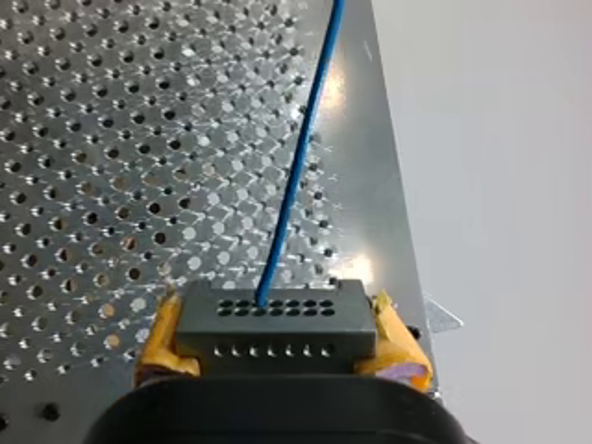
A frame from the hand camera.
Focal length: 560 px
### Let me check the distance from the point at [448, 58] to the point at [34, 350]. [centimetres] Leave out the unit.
34

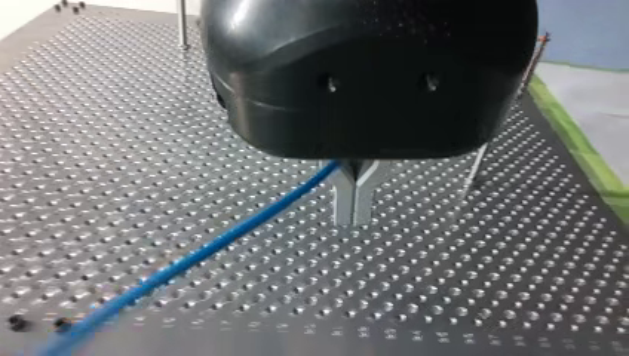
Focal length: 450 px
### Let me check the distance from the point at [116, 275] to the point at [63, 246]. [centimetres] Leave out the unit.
6

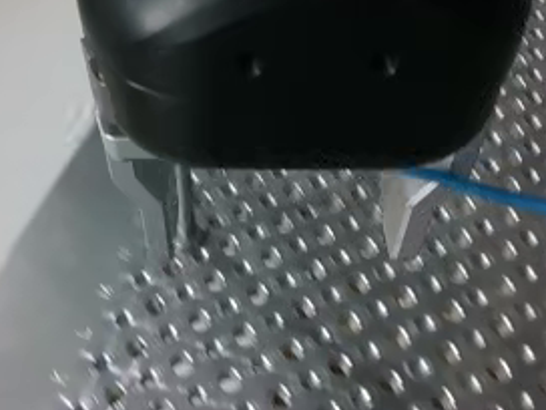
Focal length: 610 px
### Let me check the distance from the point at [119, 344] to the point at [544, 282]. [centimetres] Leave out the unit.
19

